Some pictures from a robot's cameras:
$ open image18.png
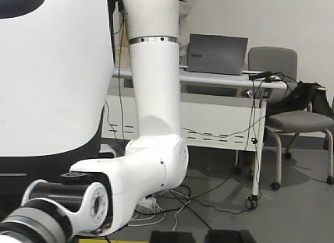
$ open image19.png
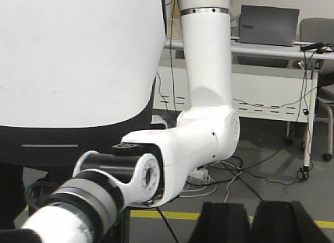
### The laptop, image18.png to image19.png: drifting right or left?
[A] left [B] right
B

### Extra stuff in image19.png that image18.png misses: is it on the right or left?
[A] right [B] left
B

